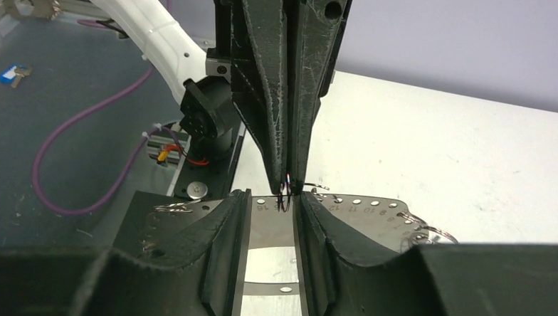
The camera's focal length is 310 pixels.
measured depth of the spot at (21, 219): 409 mm
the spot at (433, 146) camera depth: 587 mm
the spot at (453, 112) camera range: 651 mm
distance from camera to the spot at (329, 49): 135 mm
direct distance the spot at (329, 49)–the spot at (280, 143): 47 mm
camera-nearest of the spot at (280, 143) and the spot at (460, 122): The spot at (280, 143)
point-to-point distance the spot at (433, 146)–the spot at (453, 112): 123 mm
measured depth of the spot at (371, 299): 47 mm
